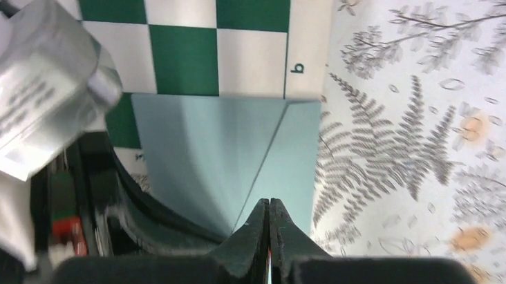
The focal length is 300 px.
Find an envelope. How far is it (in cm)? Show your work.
Pixel: (231, 146)
Opposite edges: (147, 162), (314, 169)
Size in the image = sqrt((314 - 147)^2 + (169 - 162)^2) = 167 px
Actual size ≈ 10.8 cm
Depth = focal length * actual size / size in the image = 300 * 10.8 / 167 = 19.4 cm
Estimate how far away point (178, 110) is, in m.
0.176
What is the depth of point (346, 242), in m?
0.211
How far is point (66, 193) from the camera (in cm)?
11.4
